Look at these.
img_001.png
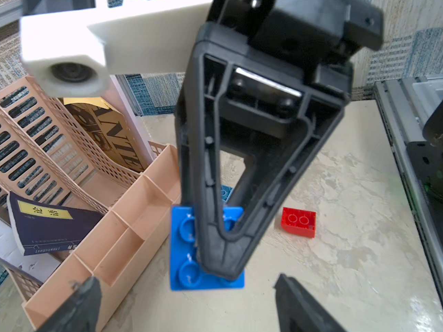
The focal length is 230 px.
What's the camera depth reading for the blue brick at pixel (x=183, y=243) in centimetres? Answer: 9.7 cm
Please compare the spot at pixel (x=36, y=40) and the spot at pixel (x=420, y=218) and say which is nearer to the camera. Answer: the spot at pixel (x=36, y=40)
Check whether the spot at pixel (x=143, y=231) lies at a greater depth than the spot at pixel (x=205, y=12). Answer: yes
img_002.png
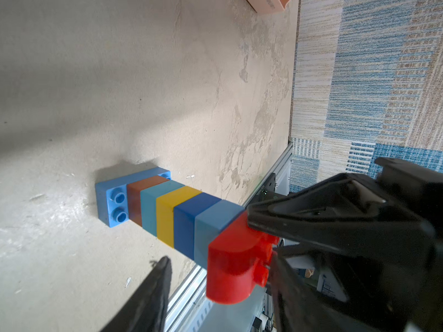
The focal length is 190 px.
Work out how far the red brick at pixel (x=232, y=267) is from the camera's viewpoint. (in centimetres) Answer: 9.6 cm
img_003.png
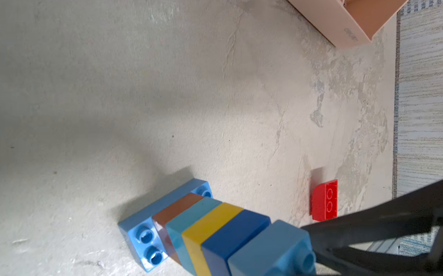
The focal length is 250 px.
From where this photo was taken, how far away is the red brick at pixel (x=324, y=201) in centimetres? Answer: 28.9 cm
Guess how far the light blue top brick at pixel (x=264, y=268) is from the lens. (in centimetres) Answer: 8.8 cm
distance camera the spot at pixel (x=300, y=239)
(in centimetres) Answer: 9.5 cm
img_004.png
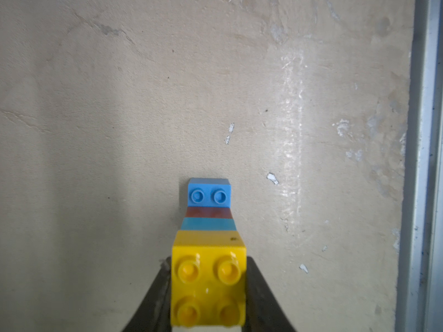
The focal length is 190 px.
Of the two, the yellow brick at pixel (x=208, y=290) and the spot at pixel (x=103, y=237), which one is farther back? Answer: the spot at pixel (x=103, y=237)
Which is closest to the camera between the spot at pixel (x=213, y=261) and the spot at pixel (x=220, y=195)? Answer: the spot at pixel (x=213, y=261)
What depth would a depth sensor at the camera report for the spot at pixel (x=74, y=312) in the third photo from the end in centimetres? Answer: 16.0 cm
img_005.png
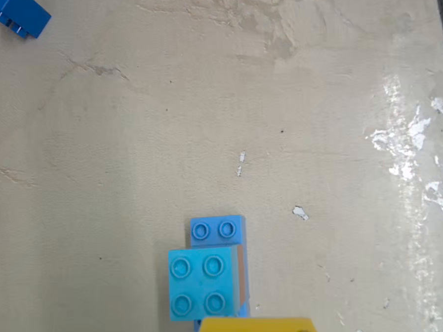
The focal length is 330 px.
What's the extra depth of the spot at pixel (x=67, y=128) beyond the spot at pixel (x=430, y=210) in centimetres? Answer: 5.8 cm
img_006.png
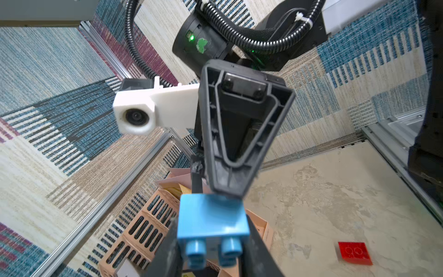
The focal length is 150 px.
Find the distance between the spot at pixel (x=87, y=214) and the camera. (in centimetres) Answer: 45.1 cm
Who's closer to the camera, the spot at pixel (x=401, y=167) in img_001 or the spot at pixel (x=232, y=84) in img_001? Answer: the spot at pixel (x=232, y=84) in img_001
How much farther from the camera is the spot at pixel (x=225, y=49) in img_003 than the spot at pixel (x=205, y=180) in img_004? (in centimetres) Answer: 8.2 cm
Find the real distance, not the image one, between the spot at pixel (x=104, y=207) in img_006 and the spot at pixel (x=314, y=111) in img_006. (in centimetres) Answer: 78.4 cm
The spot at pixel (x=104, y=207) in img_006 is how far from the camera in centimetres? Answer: 48.2 cm
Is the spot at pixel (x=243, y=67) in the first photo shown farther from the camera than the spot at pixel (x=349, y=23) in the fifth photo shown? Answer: no
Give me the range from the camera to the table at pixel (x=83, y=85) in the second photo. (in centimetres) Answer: 13.3 cm
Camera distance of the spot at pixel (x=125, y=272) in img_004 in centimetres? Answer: 15.3 cm
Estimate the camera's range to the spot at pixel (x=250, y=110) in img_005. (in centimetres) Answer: 22.3 cm
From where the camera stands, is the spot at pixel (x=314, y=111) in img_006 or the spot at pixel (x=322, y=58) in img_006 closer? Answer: the spot at pixel (x=322, y=58) in img_006
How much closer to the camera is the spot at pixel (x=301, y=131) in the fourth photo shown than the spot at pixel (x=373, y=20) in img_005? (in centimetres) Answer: 6.7 cm
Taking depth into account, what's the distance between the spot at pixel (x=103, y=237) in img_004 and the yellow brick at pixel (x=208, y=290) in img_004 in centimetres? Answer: 11.8 cm
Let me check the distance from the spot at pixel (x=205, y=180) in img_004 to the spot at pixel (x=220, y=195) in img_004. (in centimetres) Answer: 1.8 cm
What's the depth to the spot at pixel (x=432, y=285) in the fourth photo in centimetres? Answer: 17.6 cm
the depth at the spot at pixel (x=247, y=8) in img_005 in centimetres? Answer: 23.7 cm
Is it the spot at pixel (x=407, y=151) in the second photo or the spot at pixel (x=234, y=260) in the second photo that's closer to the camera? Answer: the spot at pixel (x=234, y=260) in the second photo
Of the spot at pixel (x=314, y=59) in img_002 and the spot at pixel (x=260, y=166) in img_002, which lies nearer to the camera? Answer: the spot at pixel (x=260, y=166) in img_002
